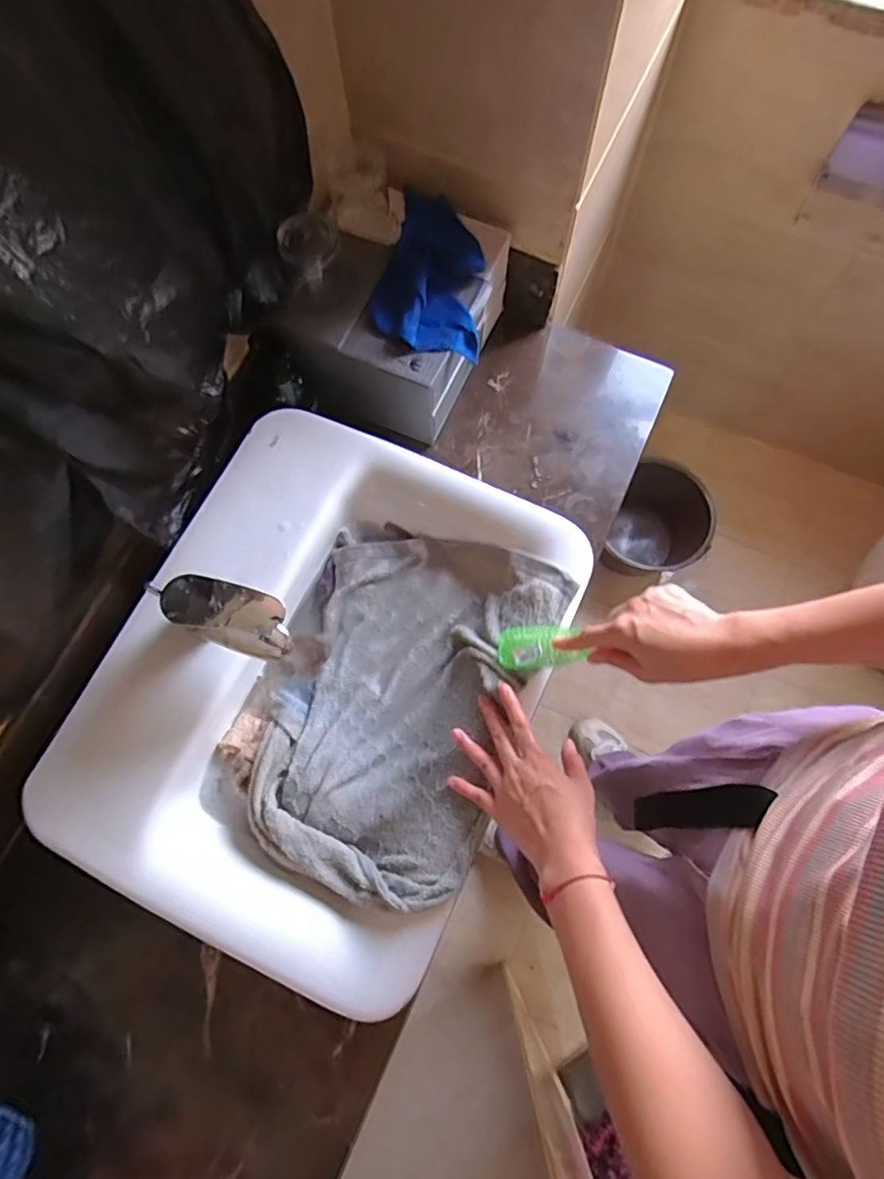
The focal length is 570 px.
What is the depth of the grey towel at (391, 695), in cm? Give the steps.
Endpoints: (473, 543), (340, 896)
Actual span ≈ 41.6 cm
Span in pixels = √((473 - 340)² + (896 - 543)²) = 377 px
Distance from the camera = focal length × actual span / span in pixels = 570 × 41.6 / 377 = 62.9 cm
